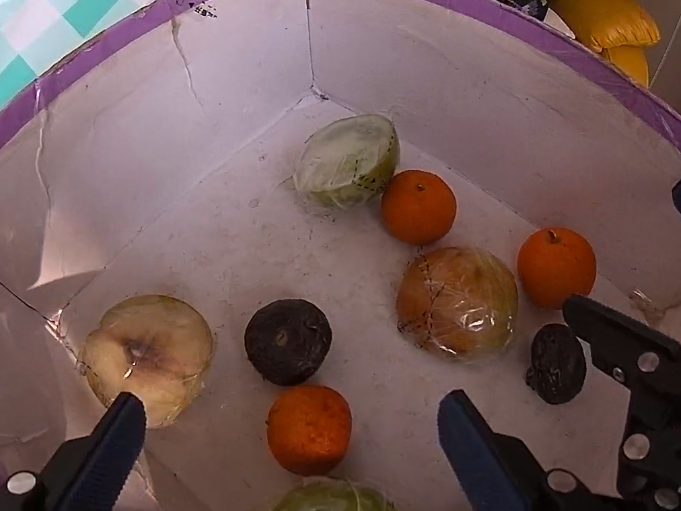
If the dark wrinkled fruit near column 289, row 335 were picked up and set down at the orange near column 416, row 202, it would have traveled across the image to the right.
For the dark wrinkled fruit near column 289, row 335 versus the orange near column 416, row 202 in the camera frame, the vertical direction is down.
